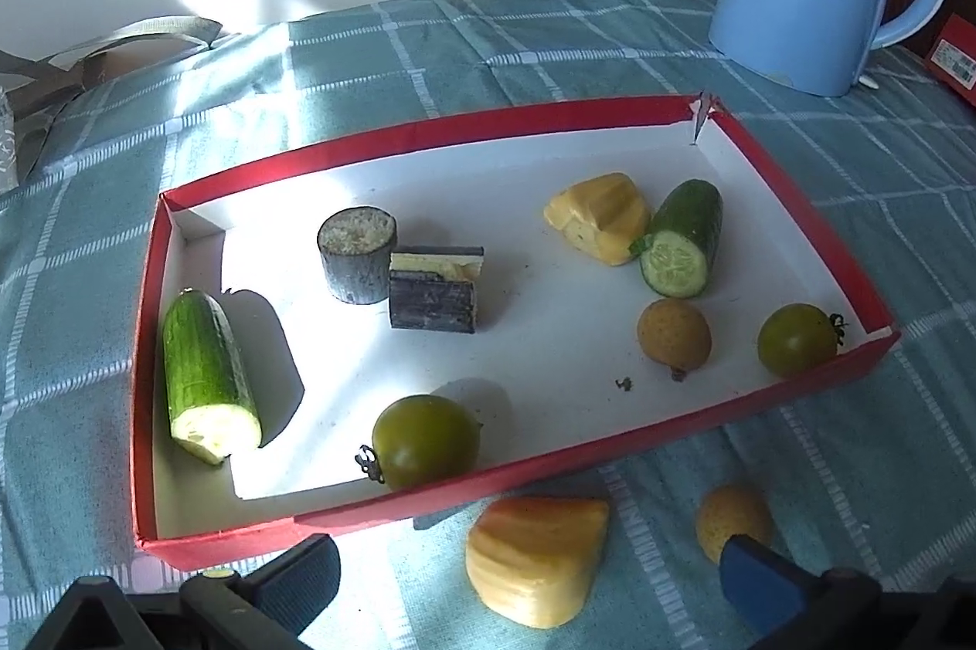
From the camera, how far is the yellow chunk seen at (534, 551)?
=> I'd say 0.169 meters.
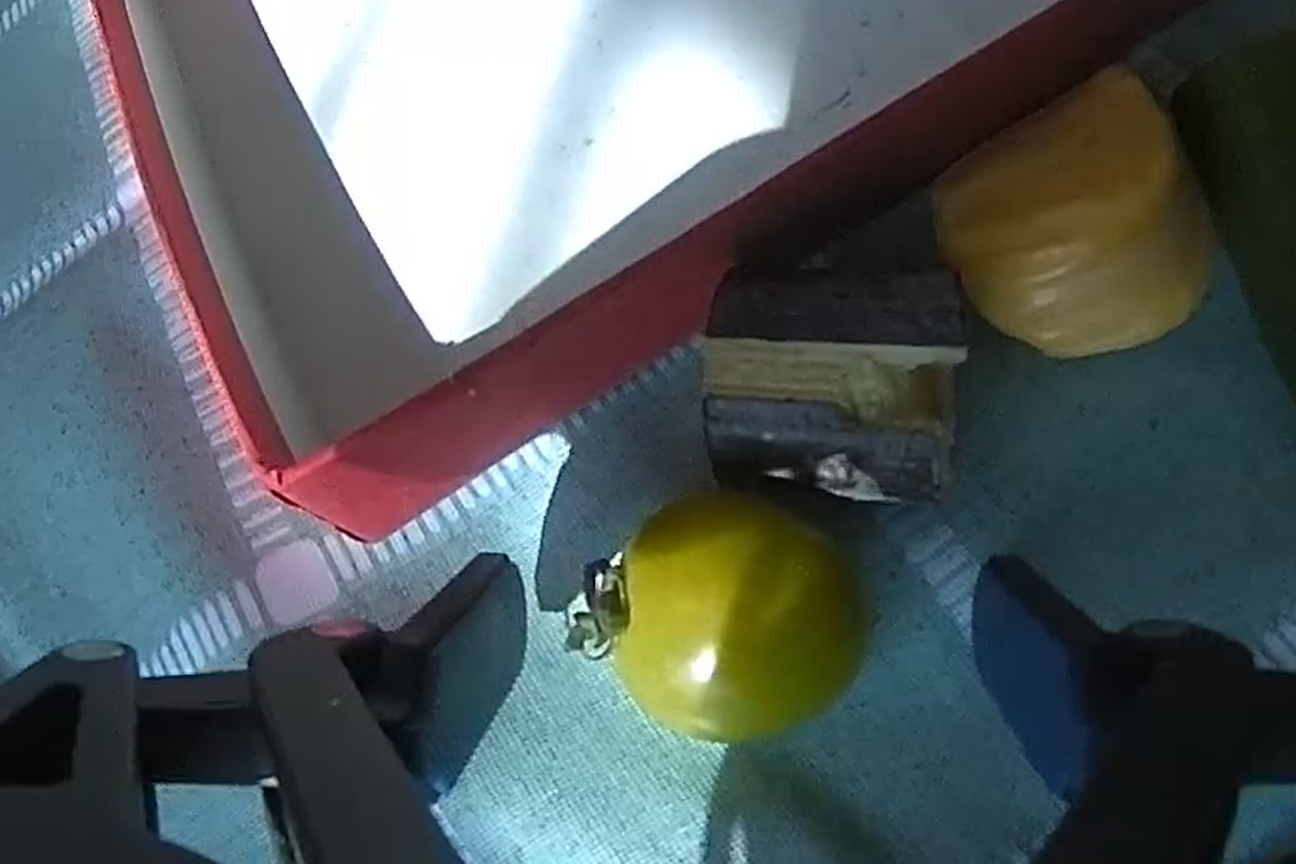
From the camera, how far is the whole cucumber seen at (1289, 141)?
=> I'd say 0.161 meters.
